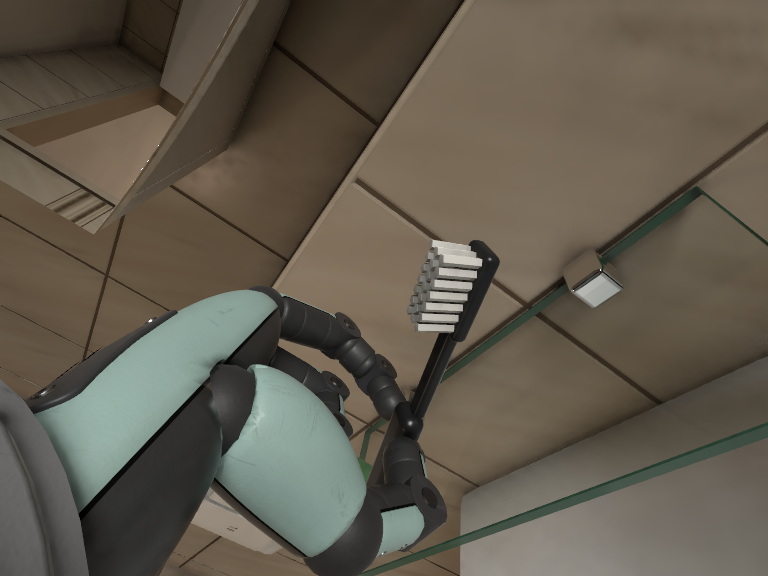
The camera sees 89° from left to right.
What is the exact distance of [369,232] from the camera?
10.45 inches

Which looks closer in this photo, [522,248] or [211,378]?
[211,378]

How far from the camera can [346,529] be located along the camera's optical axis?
0.08 meters

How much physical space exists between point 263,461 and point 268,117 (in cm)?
39.0

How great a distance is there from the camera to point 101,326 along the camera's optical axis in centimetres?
63.0

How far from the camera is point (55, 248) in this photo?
54.5cm

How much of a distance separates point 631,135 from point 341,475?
0.22 meters

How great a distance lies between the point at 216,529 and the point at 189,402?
597 millimetres

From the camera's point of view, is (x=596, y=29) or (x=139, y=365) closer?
(x=139, y=365)

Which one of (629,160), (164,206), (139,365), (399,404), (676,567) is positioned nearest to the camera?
(139,365)

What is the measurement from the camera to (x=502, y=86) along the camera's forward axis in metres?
0.20

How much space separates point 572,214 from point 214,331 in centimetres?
22.0

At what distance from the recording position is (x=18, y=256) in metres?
0.57

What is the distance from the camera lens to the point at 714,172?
0.689 ft

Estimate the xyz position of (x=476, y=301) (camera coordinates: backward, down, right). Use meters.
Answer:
(-0.103, 0.004, 0.024)

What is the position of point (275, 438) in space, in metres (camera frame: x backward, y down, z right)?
(-0.072, 0.028, -0.020)

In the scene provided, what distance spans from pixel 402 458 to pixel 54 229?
0.62 metres

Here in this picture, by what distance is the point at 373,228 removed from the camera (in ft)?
0.86

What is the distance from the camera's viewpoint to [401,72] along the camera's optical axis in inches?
13.71

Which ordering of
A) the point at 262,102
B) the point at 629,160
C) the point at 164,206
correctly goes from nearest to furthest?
the point at 629,160
the point at 262,102
the point at 164,206

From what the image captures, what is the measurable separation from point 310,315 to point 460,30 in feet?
0.53

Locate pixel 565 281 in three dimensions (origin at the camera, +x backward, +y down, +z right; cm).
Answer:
(-26.4, -0.4, 12.2)
